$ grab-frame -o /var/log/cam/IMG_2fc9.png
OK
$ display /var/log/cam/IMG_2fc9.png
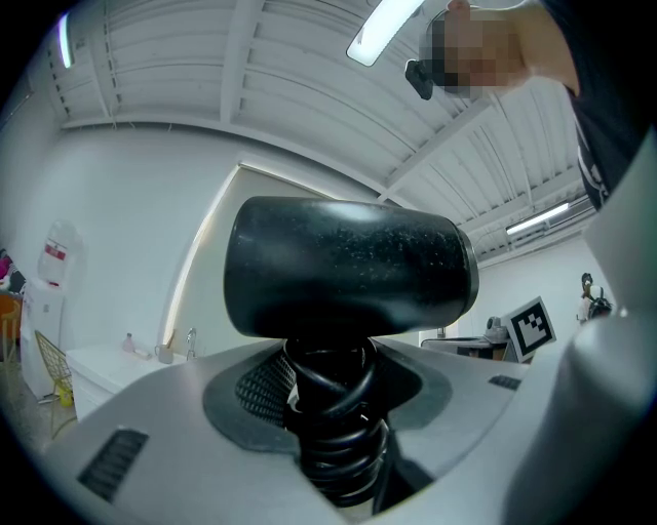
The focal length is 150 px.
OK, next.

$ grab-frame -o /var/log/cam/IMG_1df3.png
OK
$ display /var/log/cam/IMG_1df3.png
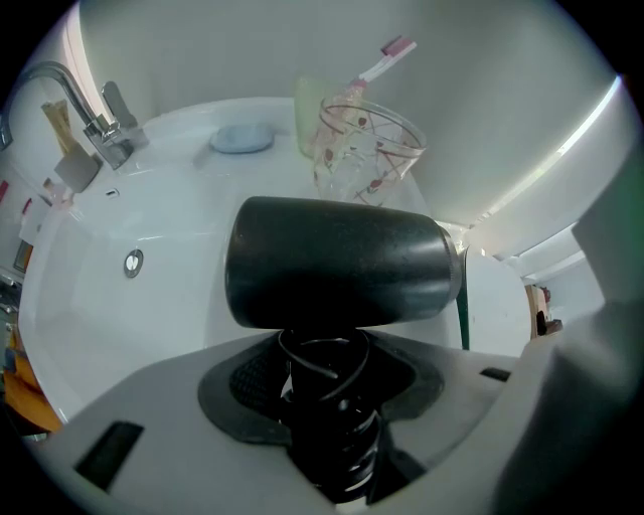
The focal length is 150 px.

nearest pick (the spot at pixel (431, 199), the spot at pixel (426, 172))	The spot at pixel (426, 172)
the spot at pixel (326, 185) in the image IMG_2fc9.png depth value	1.67 meters
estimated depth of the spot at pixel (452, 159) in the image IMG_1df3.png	0.36 meters
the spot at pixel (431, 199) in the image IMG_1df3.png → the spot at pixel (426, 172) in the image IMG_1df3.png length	0.16 meters
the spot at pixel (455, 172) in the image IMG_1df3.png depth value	0.40 meters
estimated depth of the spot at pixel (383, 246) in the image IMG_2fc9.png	0.08 meters
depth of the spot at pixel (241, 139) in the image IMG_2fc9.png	1.29 meters
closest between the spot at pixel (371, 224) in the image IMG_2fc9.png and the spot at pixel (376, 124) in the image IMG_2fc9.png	The spot at pixel (371, 224) in the image IMG_2fc9.png
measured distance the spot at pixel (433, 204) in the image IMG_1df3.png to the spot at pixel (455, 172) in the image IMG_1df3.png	0.18 meters
